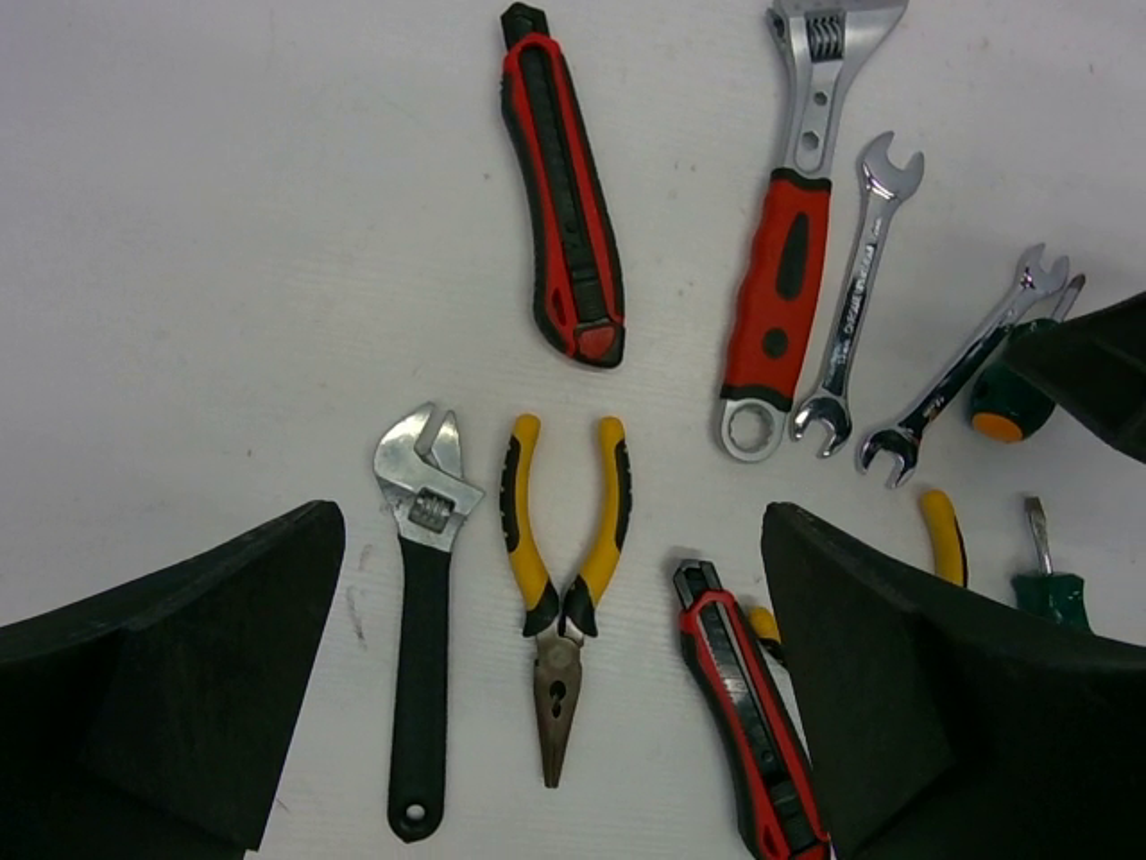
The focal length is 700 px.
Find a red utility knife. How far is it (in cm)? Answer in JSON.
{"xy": [778, 816], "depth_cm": 30.9}
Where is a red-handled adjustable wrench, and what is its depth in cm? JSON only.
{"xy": [826, 40], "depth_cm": 31.6}
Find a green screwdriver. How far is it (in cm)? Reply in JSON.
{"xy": [1012, 411], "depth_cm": 31.0}
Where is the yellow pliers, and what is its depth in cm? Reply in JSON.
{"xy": [559, 622], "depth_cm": 30.6}
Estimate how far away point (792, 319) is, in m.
0.313
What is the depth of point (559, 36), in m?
0.314
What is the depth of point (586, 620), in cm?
30.5
